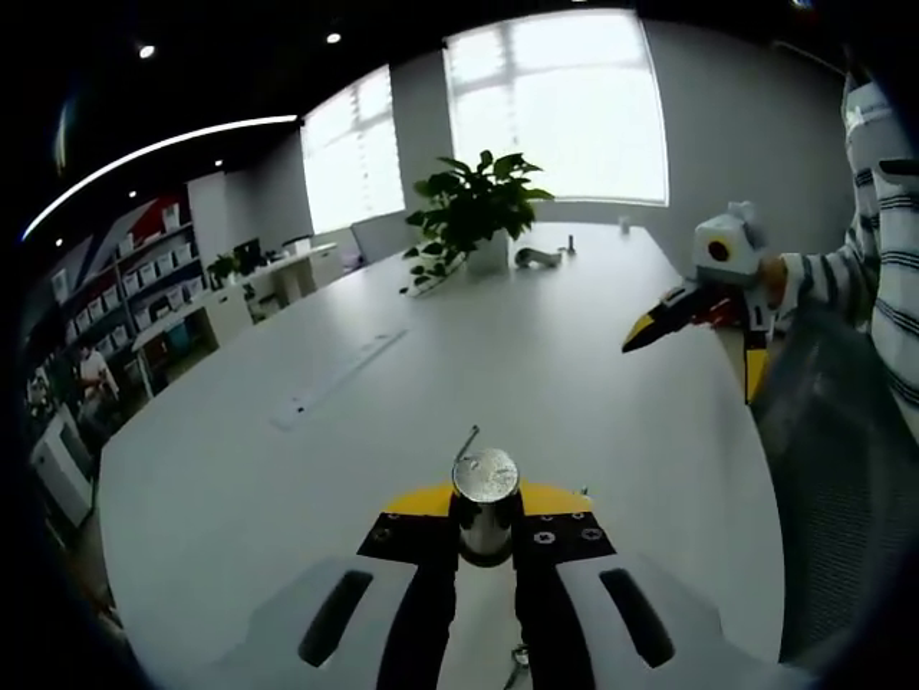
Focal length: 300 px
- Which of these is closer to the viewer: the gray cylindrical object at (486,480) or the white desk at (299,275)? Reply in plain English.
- Of the gray cylindrical object at (486,480) and the white desk at (299,275), the shallower in depth is the gray cylindrical object.
